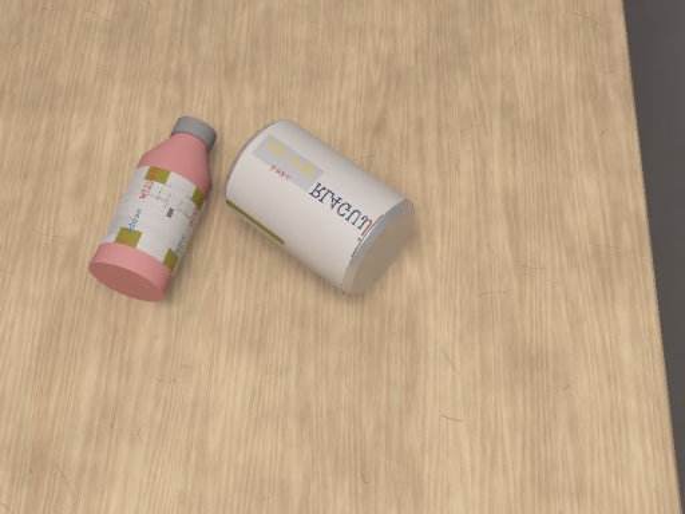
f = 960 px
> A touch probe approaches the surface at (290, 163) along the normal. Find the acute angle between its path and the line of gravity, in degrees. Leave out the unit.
3
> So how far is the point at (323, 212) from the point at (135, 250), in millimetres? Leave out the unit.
123
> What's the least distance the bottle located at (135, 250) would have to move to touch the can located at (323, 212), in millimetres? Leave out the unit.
17
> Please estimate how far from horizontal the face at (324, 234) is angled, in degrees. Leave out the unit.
42
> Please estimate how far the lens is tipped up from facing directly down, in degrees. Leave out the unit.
26
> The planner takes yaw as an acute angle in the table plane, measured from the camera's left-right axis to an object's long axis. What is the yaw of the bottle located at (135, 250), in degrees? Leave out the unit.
72
